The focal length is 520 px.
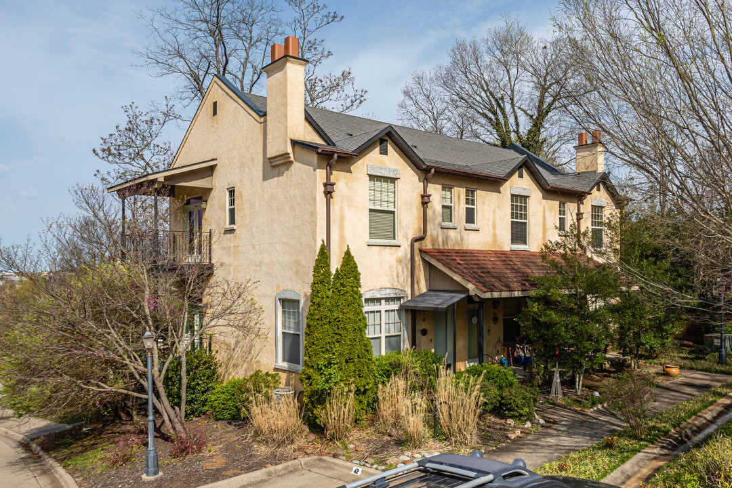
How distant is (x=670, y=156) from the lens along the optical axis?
25.5 feet

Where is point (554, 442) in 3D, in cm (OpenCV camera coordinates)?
(377, 399, 1043)

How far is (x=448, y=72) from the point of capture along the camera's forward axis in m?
39.8

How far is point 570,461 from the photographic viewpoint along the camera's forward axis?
9.05m

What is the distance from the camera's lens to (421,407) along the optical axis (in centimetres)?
1086

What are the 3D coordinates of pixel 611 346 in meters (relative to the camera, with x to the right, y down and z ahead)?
(9.86, 4.12, 20.86)

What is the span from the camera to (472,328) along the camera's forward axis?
55.7 feet

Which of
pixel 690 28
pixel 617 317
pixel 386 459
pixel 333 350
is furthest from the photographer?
pixel 617 317

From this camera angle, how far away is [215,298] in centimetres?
1583

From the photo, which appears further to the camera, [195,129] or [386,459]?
[195,129]

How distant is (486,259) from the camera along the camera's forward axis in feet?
53.6

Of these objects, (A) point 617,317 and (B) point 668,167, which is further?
(A) point 617,317

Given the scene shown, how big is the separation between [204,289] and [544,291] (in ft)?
31.7

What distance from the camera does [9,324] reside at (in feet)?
40.5

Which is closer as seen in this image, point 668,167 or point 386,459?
point 668,167

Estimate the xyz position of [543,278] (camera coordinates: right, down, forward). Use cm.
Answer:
(477, 92, 1400)

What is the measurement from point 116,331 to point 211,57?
76.2ft

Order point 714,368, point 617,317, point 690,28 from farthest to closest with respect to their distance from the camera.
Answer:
point 714,368, point 617,317, point 690,28

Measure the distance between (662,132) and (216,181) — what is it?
13.1m

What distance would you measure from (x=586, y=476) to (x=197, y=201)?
47.4 ft

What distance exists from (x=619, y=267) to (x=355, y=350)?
5.94 meters

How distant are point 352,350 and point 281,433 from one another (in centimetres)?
235

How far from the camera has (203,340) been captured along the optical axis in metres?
16.3
